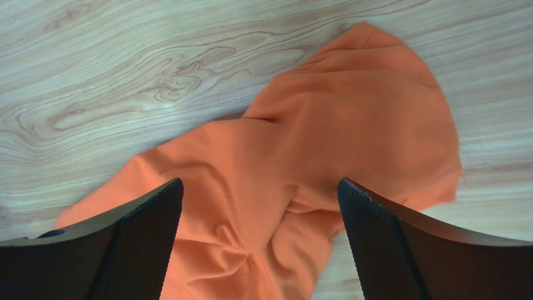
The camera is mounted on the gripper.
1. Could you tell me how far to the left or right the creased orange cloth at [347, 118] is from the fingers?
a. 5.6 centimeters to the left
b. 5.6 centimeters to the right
b
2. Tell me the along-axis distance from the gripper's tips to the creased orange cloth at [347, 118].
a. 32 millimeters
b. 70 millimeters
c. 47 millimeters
c
